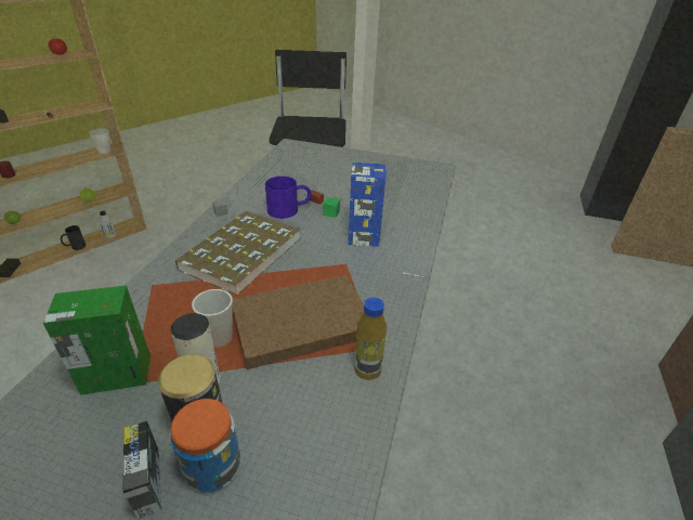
Q: What distance is there between the cup at (218,321) and the book at (238,251), in inches?
A: 10.1 inches
Q: In this photo, does the cup at (218,321) lie less than 17 inches from the point the shot was taken from? Yes or no?
A: no
Q: Please determine whether the mug at (285,198) is closer to the camera than the bottle at (370,340). Yes or no?
A: no
Q: From the point at (117,289), how far is the bottle at (370,340), in inches?
A: 15.2 inches
Q: the depth at the book at (238,251), in inches?
A: 38.0 inches
Q: Between the point at (139,427) and the point at (497,490), which is further from where the shot was taken?
A: the point at (497,490)
Q: For this photo, is the point at (235,203) or the point at (103,388) closer to the camera?
A: the point at (103,388)
Q: please estimate depth for the point at (382,346)
In inches, please.
A: 27.7 inches
